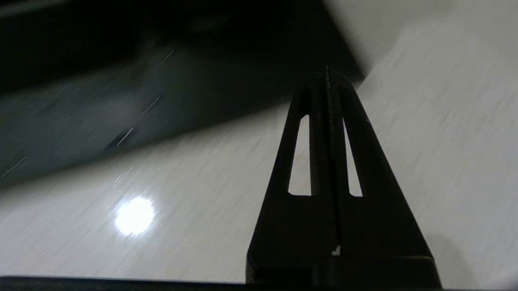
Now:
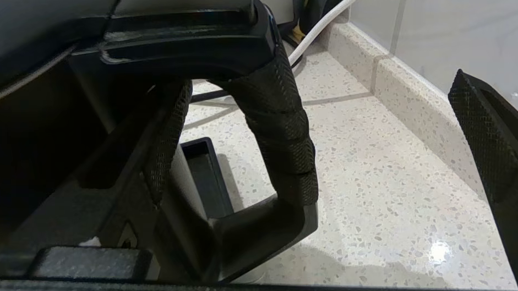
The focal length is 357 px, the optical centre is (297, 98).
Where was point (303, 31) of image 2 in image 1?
out of view
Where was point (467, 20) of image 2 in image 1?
out of view
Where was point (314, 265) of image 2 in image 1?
out of view
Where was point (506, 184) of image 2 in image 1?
on the gripper
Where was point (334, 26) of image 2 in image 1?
out of view
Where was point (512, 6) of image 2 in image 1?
out of view
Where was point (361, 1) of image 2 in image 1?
out of view
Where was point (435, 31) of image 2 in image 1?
out of view
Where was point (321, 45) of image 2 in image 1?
out of view
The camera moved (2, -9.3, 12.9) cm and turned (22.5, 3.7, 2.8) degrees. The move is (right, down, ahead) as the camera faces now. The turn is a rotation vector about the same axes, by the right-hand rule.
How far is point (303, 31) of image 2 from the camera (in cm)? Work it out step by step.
Match in image 1: out of view, so can't triangulate
Depth by eye ≈ 43.8 cm
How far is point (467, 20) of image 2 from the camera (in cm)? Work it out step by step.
Match in image 1: out of view, so can't triangulate
Depth by eye ≈ 25.9 cm
